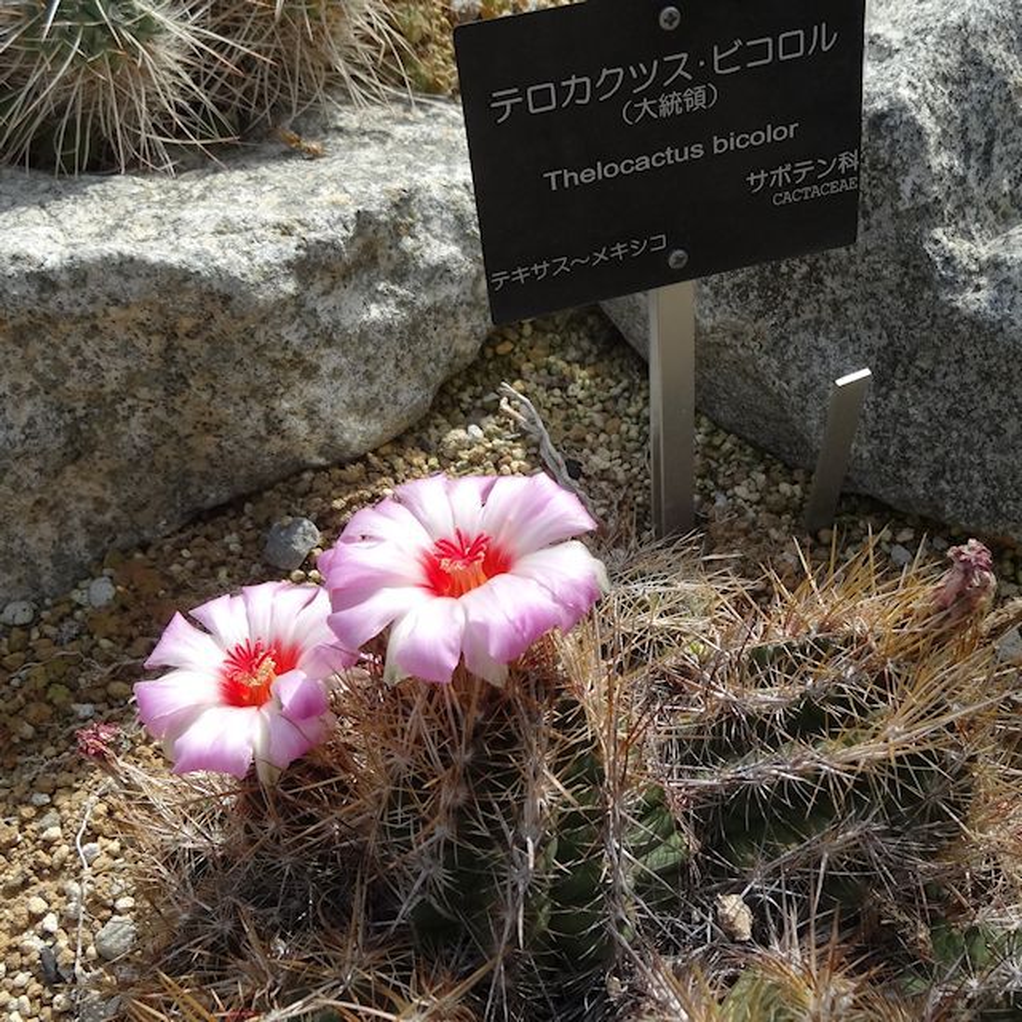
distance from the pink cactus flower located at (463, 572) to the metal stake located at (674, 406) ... 23.0 centimeters
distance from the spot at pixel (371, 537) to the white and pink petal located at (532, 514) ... 4.2 centimeters
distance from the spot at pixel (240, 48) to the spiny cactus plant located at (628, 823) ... 40.0 centimeters
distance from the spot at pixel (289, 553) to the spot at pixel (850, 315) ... 23.0 centimeters
